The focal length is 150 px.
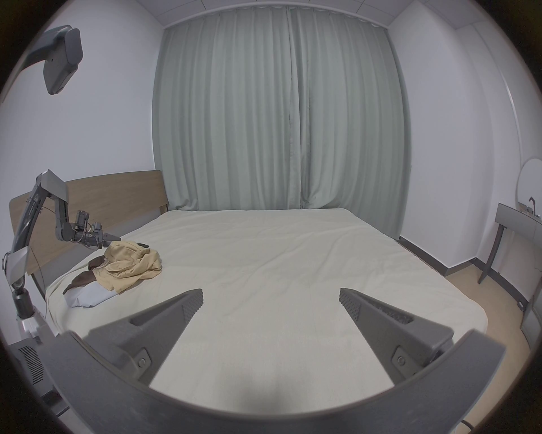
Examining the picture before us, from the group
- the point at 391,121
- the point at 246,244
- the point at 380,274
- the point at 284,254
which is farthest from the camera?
the point at 391,121

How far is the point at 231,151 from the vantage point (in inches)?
52.61

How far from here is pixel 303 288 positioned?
17.89 inches

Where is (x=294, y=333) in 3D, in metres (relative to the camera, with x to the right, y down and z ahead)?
(0.059, 0.289, 0.304)

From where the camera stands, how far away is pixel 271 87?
110.7cm

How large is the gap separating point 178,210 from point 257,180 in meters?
0.94

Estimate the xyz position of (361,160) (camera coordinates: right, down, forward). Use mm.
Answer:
(907, -566, 1270)

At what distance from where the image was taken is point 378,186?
1.33m

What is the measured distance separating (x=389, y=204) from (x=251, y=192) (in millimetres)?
1530

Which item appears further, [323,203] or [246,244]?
[323,203]

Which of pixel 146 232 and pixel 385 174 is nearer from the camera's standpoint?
pixel 146 232

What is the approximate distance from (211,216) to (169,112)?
122.0cm

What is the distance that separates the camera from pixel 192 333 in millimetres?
293

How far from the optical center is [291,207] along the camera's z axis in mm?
1495

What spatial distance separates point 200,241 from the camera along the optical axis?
815mm

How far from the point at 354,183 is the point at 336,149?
1.252 ft

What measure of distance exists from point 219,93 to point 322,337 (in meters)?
1.85

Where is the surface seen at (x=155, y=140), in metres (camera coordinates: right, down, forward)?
(-1.254, -0.841, 1.225)

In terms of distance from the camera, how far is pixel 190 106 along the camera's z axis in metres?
1.16

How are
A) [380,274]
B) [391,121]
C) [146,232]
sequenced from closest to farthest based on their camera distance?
1. [380,274]
2. [146,232]
3. [391,121]

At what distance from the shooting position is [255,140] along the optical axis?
4.186 feet

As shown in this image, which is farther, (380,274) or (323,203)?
(323,203)

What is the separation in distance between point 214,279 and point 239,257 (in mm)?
167
